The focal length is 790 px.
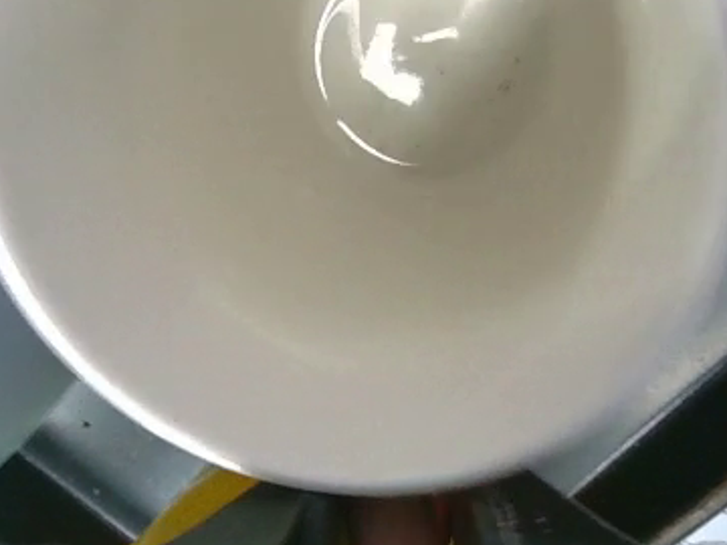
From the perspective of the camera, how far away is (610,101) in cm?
10.8

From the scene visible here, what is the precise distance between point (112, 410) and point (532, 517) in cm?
18.2

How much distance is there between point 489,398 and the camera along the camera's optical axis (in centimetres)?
9.8

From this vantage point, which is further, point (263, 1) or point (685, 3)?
point (263, 1)

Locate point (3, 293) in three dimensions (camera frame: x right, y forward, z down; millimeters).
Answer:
(-70, 157, 4)

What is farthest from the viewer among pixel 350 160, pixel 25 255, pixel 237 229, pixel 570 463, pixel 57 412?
pixel 57 412

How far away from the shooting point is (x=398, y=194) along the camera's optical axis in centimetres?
13.8

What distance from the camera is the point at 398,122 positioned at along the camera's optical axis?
14.2cm

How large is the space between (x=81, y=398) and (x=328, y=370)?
161mm

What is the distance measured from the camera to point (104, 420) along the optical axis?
24.3 cm

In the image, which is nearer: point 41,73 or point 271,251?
point 41,73

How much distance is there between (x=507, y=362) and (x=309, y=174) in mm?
51

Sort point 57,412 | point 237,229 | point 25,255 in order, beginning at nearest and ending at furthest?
point 25,255
point 237,229
point 57,412

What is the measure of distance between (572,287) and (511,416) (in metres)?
0.020

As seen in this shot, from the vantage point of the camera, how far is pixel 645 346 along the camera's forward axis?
0.295 ft

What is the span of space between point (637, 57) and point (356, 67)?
5.2 centimetres

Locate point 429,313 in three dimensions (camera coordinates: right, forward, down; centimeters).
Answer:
(1.0, 11.3, 0.6)

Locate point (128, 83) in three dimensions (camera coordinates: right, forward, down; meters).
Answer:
(-0.030, 0.105, -0.024)

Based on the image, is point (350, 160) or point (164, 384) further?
point (350, 160)

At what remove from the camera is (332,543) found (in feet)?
0.282

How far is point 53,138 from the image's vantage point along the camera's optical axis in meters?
0.096

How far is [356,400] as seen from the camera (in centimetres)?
10.2
